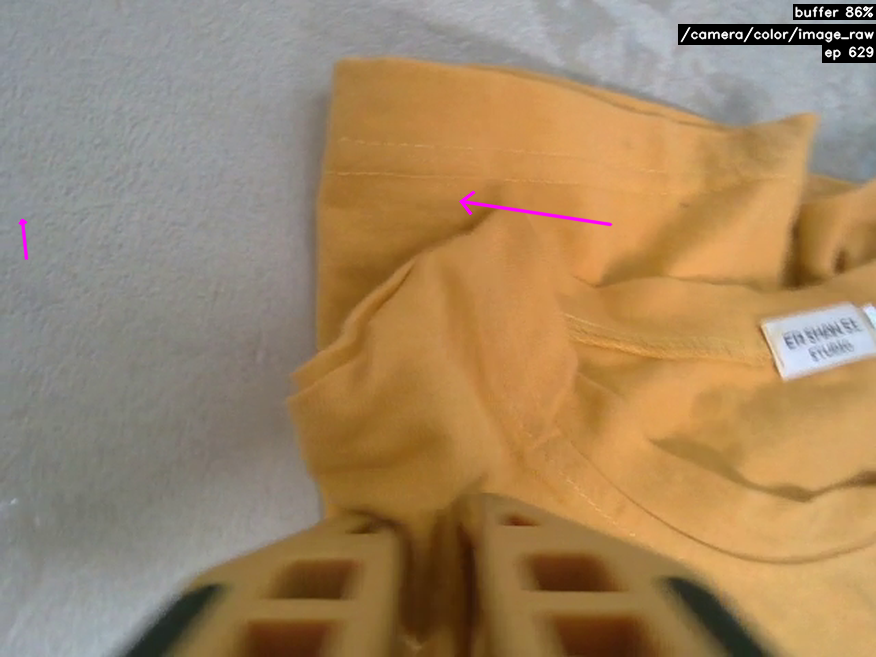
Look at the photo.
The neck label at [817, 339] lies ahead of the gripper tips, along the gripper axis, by 6.9 centimeters.
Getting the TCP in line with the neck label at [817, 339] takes 11.2 centimeters right and 0.1 centimeters up.
